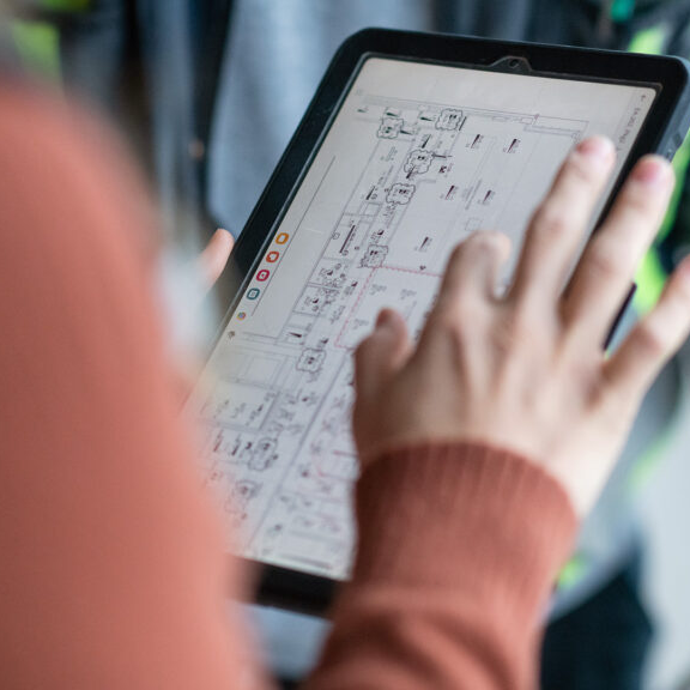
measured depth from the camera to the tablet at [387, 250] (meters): 0.620
